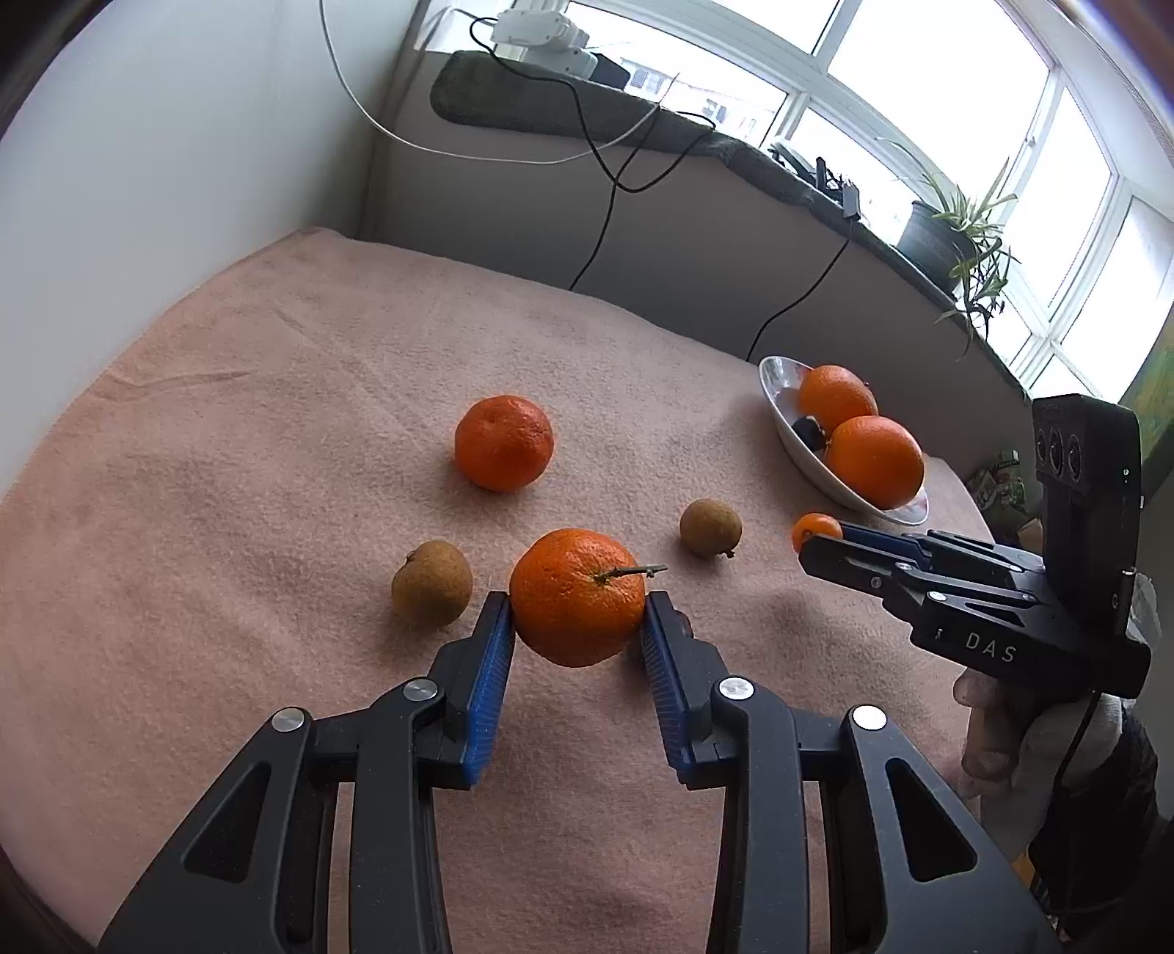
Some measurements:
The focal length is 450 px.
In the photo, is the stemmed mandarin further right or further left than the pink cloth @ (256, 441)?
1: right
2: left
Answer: 1: right
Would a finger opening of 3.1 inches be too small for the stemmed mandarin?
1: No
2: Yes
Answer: 1: No
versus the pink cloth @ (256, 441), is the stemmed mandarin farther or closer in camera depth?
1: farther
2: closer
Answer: 2: closer
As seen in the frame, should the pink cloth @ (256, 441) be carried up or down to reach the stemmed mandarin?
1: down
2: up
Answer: 1: down
